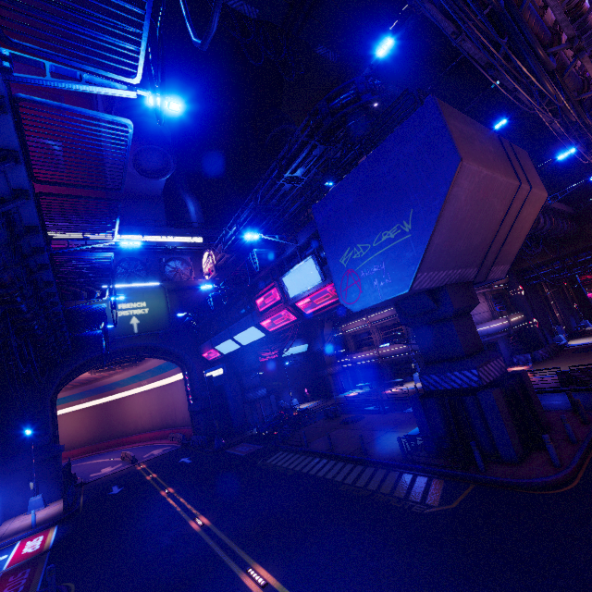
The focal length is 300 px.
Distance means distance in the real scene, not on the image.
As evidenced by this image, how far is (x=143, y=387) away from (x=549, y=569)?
52404 millimetres

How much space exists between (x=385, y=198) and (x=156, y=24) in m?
9.37

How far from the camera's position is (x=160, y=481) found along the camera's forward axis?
22.6 m

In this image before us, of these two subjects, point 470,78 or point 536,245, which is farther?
point 536,245

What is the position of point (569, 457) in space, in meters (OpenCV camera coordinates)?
(9.98, 5.90, 10.81)

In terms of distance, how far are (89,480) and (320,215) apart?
1344 inches

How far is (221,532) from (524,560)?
1081 cm

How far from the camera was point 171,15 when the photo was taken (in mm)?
51188

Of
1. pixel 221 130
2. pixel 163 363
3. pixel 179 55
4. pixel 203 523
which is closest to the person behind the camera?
pixel 203 523

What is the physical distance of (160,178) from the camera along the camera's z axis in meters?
37.8

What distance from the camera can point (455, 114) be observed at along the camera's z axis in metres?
11.3

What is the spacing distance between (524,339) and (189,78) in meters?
75.6

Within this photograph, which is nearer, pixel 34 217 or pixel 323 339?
pixel 34 217

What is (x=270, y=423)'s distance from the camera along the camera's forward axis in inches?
1072

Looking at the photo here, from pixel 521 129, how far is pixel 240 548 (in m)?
33.5

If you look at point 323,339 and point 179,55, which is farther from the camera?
point 179,55

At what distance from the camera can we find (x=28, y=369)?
54.0 feet

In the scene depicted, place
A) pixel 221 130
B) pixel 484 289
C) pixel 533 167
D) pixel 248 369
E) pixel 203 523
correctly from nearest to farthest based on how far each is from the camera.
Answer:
pixel 203 523 < pixel 533 167 < pixel 484 289 < pixel 248 369 < pixel 221 130

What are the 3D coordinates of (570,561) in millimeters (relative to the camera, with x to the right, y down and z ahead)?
(6421, 6204, 6930)

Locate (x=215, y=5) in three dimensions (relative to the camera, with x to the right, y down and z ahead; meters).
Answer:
(-0.96, -3.45, 3.51)

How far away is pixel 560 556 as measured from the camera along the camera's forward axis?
712cm

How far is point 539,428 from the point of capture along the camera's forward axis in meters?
13.3

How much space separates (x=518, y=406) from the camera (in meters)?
12.7
